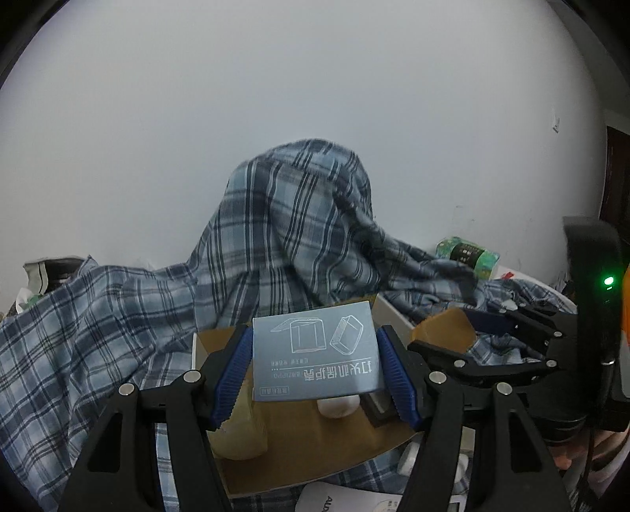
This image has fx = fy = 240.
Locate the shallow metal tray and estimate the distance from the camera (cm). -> I don't see a shallow metal tray.
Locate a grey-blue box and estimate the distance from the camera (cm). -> (317, 355), 11.1 cm
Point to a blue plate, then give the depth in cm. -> There isn't a blue plate in this view.
